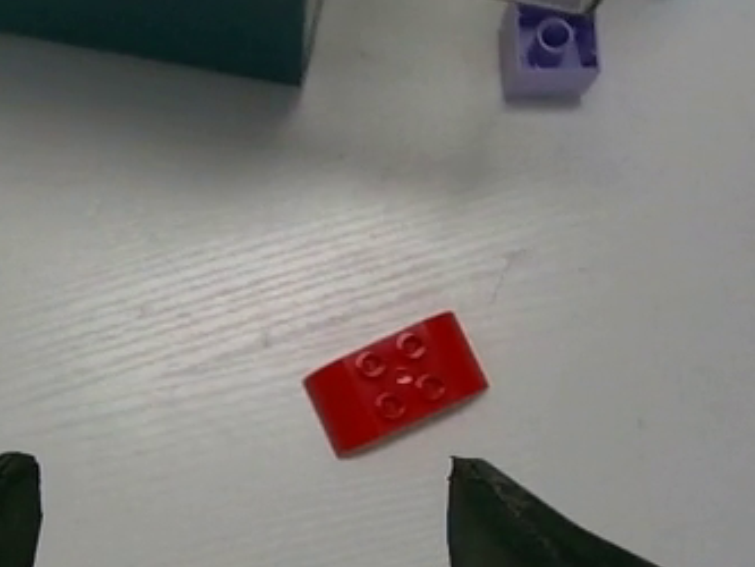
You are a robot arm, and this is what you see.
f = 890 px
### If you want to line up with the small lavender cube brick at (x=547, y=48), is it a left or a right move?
Right

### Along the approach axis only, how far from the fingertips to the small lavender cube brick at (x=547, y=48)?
Around 8.8in

